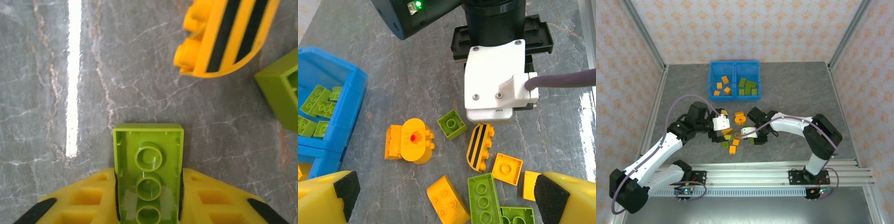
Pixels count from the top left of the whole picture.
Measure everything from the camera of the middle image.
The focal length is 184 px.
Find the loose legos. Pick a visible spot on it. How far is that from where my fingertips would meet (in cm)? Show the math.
Where the fingertips would meet: pixel (447, 180), depth ~ 9.4 cm
Loose legos: pixel (484, 198), depth ~ 21.0 cm
Forward = object depth - fingertip depth = 21.0 - 9.4 = 11.6 cm
Right of the fingertips ~ 4.4 cm
Down from the fingertips ~ 6.4 cm
Total distance = sqrt(forward**2 + right**2 + down**2) = sqrt(11.6**2 + 4.4**2 + 6.4**2) = 14.0 cm
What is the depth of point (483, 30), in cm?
16.8
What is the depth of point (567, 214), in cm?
7.0
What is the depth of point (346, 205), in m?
0.083
